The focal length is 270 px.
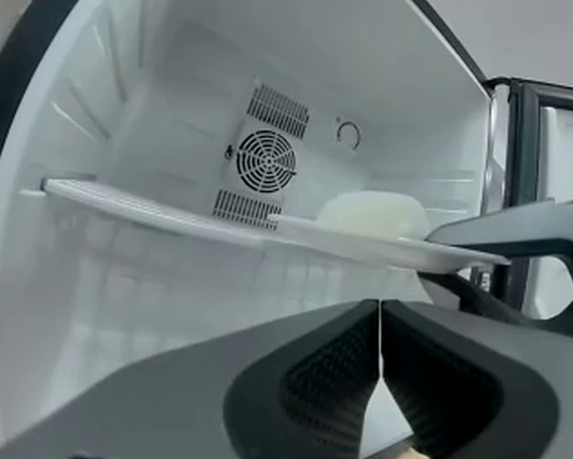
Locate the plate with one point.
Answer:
[374,216]

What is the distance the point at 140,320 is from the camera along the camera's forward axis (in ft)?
1.043

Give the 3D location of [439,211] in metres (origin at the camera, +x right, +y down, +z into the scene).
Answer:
(0.185, -0.017, 0.301)

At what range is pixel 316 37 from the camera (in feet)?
0.836

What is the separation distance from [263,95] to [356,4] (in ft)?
0.573

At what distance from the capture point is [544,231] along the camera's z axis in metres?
0.090

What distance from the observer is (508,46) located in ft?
6.604

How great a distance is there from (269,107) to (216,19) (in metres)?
0.128

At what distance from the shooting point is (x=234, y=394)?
6.3 cm

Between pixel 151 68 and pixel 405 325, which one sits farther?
pixel 151 68

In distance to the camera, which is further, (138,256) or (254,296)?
(254,296)

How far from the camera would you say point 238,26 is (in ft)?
0.897

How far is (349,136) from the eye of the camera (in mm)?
409

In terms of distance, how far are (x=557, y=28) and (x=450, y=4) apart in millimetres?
1425

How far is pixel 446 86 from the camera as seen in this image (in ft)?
0.852

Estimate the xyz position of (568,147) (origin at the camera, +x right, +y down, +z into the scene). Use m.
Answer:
(0.317, -0.080, 0.196)

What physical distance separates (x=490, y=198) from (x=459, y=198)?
0.037m

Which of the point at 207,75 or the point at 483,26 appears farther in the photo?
the point at 483,26
